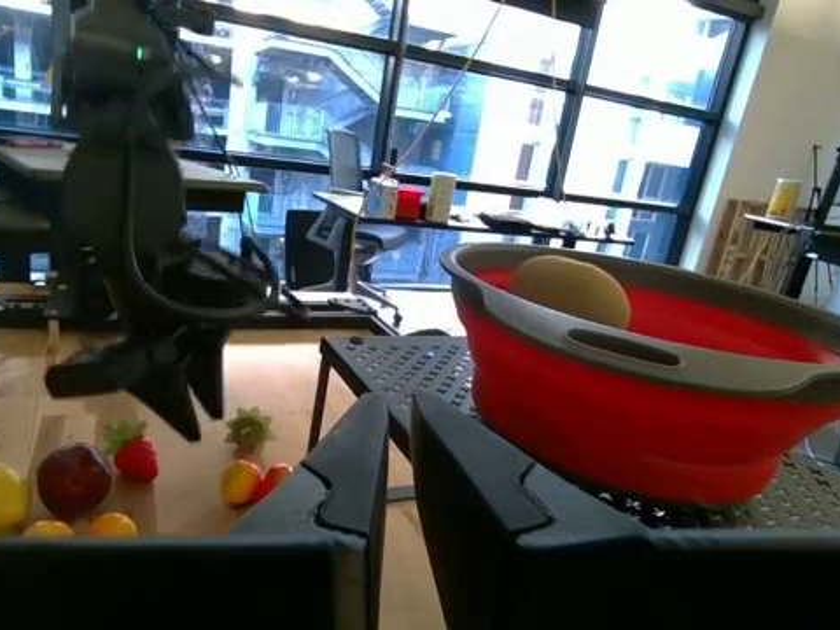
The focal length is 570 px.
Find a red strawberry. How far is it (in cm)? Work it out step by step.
Position in the image: (128, 443)
Endpoints: (120, 424), (144, 481)
Size in the image = sqrt((144 - 120)^2 + (481 - 424)^2) = 62 px
Physical size: about 4.8 cm
Depth = focal length * physical size / size in the image = 570 * 4.8 / 62 = 44.1 cm
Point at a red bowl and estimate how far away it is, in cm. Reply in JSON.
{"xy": [634, 410], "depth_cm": 19.8}
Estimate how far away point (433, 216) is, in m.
2.654
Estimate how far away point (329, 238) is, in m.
3.259
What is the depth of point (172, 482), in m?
0.433
